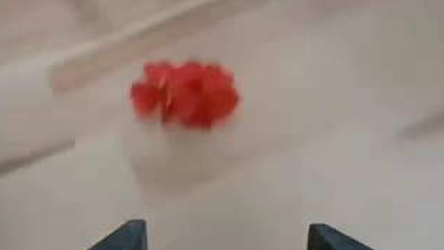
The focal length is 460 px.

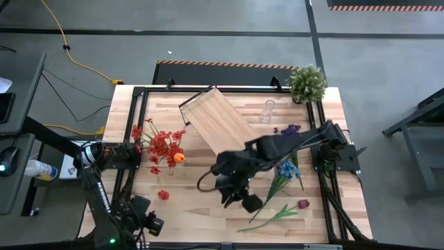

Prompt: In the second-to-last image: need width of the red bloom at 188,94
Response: Something like 3 centimeters.

